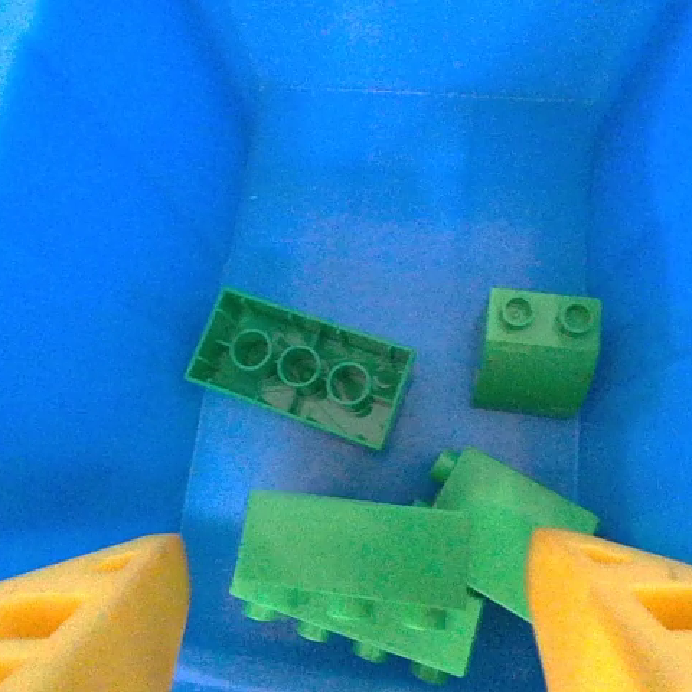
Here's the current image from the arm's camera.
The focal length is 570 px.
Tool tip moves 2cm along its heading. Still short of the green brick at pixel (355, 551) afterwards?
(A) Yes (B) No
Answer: A
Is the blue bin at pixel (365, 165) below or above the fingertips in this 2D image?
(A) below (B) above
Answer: B
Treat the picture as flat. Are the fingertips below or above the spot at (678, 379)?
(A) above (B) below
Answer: B
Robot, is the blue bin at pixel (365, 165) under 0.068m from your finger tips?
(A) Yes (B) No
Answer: B
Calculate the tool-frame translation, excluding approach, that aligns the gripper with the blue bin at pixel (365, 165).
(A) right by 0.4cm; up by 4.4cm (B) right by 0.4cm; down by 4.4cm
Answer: A
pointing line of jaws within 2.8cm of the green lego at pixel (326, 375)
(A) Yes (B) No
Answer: A
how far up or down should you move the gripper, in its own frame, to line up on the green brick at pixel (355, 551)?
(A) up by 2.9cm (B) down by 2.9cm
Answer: B
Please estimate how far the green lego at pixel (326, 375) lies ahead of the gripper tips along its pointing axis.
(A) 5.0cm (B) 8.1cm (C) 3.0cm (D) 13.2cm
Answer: B
